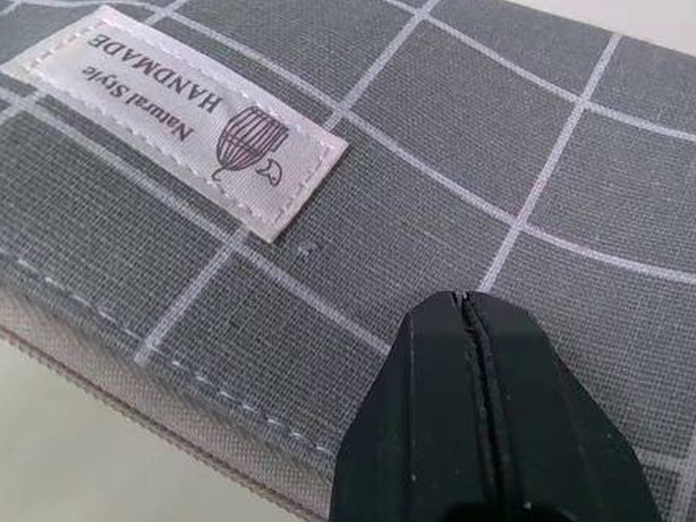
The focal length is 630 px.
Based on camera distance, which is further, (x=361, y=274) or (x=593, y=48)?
(x=593, y=48)

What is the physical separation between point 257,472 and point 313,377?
0.049 feet

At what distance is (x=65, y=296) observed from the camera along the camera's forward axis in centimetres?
8.8

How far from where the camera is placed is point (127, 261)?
9.2 cm

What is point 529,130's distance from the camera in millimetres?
122

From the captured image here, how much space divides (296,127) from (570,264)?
2.10 inches

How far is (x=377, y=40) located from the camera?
12.9cm

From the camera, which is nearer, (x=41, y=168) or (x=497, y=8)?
(x=41, y=168)

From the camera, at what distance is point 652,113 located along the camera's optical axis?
126 mm

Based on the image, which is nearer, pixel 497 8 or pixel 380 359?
pixel 380 359

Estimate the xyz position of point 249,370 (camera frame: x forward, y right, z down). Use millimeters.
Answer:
(89, -14, 15)

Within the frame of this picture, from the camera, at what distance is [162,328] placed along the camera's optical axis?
88mm

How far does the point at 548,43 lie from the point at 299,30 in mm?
55

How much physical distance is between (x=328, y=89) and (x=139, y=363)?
2.43 inches

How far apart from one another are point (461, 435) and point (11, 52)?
0.11 m

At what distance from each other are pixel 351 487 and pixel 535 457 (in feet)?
0.06

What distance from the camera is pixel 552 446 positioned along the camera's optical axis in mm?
60

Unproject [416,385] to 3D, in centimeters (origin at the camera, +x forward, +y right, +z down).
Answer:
(6.7, 0.7, 1.3)

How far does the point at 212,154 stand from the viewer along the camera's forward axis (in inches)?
4.14

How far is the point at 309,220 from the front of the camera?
0.338ft

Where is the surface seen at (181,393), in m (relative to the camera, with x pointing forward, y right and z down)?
(0.086, -0.022, 0.018)
